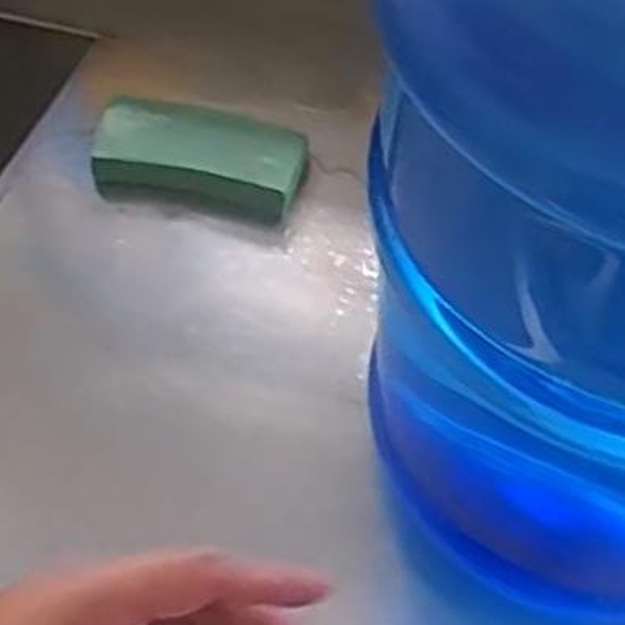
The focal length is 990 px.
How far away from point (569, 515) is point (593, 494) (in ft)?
0.065

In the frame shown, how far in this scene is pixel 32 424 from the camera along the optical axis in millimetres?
632

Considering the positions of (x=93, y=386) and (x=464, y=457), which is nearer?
(x=464, y=457)

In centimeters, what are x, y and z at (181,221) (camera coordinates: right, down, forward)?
(-9.1, -6.4, 71.3)

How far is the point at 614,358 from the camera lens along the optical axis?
41.3cm

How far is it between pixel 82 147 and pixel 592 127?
1.667 feet

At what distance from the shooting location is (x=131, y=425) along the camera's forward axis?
0.638m

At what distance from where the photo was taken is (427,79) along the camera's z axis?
306 mm

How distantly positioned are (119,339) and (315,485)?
16.1 centimetres

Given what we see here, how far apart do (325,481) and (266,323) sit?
0.389 feet

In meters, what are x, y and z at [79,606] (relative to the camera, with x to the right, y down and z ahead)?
(-0.071, 0.091, 0.317)

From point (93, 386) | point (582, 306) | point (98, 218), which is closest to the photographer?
point (582, 306)

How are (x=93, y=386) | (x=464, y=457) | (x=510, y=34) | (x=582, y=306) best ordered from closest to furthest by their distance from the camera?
1. (x=510, y=34)
2. (x=582, y=306)
3. (x=464, y=457)
4. (x=93, y=386)

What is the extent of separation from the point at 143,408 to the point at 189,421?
30mm

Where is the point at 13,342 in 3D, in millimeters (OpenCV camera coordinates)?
(-188, 19, 658)

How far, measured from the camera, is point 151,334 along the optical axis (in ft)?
2.163

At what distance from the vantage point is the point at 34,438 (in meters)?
0.630

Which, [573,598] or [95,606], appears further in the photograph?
[573,598]

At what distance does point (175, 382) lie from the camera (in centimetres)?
64.9

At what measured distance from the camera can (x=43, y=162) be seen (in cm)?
73.9

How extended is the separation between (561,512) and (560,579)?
4.0 centimetres

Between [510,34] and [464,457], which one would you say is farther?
[464,457]

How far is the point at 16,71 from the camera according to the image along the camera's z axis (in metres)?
1.440
